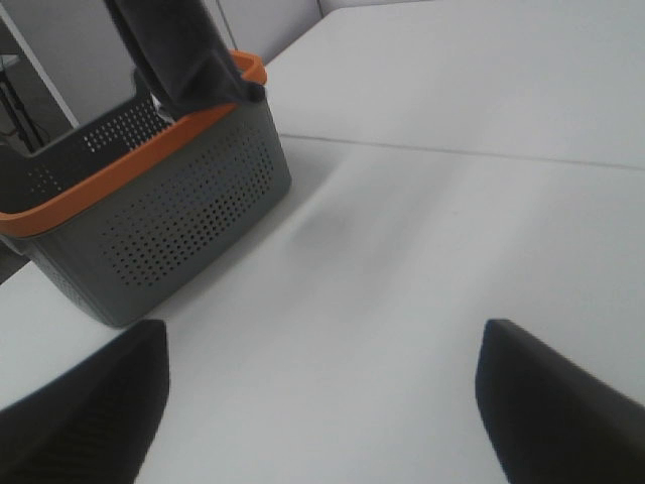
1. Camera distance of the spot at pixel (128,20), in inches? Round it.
The spot at pixel (128,20) lies at roughly 19 inches from the camera.
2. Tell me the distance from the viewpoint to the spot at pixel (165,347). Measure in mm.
The z-distance from the camera to the spot at pixel (165,347) is 118 millimetres.
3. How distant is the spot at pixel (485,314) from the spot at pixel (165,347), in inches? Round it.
Between the spot at pixel (165,347) and the spot at pixel (485,314), the distance is 17 inches.
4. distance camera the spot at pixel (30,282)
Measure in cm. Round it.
The estimated depth of the spot at pixel (30,282) from the camera is 76 centimetres.
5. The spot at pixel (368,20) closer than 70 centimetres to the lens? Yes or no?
no
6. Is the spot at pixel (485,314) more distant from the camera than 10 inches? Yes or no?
yes
